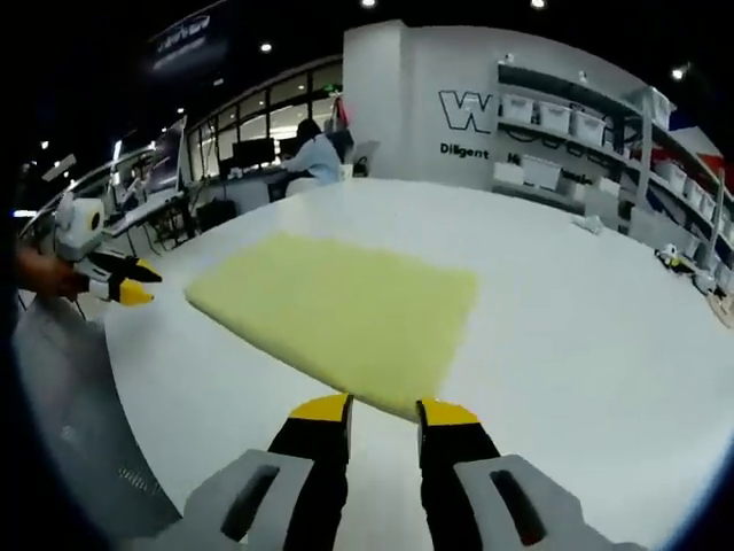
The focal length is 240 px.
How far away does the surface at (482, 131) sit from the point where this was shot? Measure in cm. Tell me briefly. The range from the camera to the surface at (482, 131) is 199.3 cm.
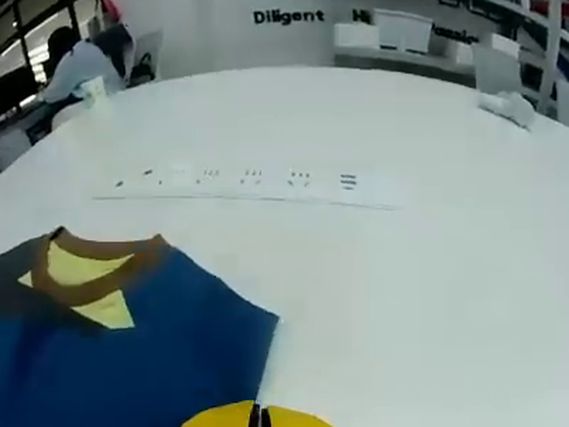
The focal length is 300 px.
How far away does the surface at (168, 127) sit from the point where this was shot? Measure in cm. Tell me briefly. The range from the camera to the surface at (168, 127) is 42.0 cm.
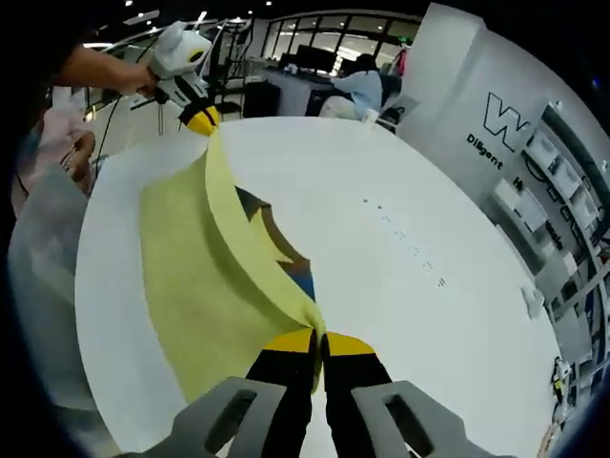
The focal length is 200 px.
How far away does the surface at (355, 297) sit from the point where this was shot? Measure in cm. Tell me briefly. The range from the camera to the surface at (355, 297) is 26.7 cm.
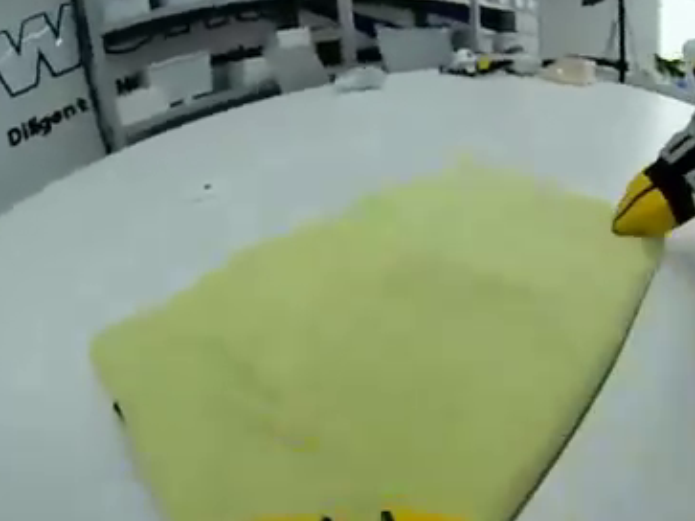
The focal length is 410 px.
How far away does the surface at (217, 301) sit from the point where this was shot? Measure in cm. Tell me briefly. The range from the camera to the surface at (217, 301) is 22.7 cm.
